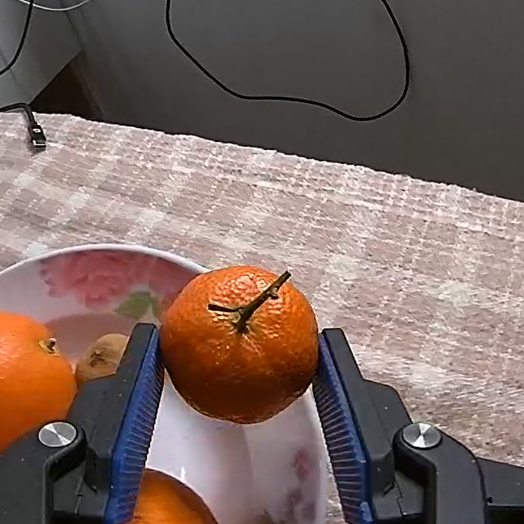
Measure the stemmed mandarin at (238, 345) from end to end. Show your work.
Actual size ≈ 3.6 cm
Edges: (237, 423), (241, 265)
Size in the image = √((241 - 237)² + (423 - 265)²) = 158 px
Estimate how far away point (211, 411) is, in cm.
10.6
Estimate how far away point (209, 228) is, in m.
0.23
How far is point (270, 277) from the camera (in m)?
0.11
